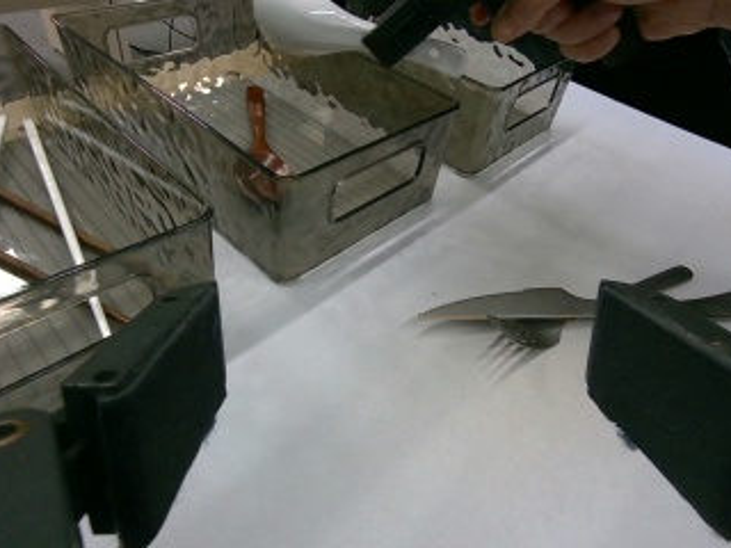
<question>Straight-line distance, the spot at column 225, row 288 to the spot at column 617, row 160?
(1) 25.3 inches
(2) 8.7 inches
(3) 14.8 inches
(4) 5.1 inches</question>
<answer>3</answer>
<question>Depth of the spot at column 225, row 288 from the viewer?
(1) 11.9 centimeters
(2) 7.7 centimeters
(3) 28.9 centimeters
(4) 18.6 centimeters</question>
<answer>3</answer>
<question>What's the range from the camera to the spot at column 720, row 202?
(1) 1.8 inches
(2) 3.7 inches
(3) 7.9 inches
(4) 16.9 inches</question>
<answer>4</answer>
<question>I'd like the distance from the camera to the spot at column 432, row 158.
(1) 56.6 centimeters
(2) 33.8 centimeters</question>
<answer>2</answer>
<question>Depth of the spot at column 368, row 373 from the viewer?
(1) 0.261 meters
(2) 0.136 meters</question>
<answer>1</answer>
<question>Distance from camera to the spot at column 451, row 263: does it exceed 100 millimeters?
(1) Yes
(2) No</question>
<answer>1</answer>
